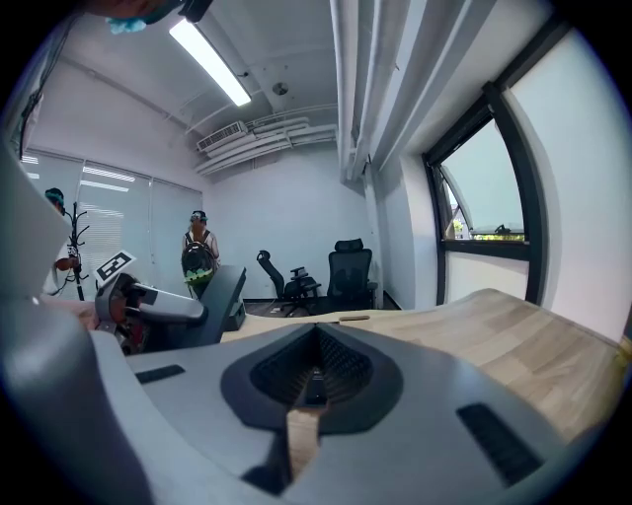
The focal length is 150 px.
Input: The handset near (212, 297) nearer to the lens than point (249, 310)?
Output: yes
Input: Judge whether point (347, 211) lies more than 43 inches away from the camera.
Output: yes
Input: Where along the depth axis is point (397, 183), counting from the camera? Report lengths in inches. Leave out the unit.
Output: 51.7
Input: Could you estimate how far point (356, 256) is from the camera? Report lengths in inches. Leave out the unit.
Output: 62.3
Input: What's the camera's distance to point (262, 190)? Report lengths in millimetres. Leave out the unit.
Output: 2404
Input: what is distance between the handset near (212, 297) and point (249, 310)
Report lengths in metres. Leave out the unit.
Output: 2.441
